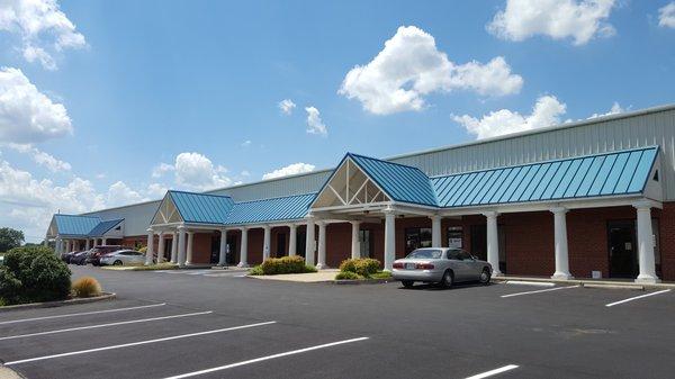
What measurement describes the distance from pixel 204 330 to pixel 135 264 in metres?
36.0

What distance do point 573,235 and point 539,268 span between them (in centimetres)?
220

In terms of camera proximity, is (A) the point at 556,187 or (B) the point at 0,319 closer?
(B) the point at 0,319

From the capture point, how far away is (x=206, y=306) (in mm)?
13633

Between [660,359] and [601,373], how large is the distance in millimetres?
1430

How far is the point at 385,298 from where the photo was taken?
15.2 metres

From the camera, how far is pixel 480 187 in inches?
1006

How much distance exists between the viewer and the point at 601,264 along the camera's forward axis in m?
22.3

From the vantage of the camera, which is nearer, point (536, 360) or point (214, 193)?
point (536, 360)

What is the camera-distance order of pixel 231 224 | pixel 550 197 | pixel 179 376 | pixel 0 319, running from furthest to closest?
pixel 231 224 → pixel 550 197 → pixel 0 319 → pixel 179 376

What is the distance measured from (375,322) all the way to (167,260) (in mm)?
42268

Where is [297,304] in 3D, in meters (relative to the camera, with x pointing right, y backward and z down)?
(-1.05, -13.80, 3.01)

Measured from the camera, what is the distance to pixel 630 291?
1711 cm

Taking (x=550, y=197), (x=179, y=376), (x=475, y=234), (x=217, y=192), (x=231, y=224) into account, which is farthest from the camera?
(x=217, y=192)

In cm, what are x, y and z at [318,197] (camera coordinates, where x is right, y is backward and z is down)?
(-99, -2803, 42)

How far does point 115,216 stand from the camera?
68312mm

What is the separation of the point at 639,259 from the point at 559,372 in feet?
51.2

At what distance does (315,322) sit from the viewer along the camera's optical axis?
10.6 metres

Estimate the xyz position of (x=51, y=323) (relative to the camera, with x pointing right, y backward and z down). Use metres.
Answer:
(-6.30, -11.59, 2.95)

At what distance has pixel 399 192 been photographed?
24781 mm

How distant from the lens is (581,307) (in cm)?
1287

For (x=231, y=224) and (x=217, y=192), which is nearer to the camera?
(x=231, y=224)

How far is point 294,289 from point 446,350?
11.1m
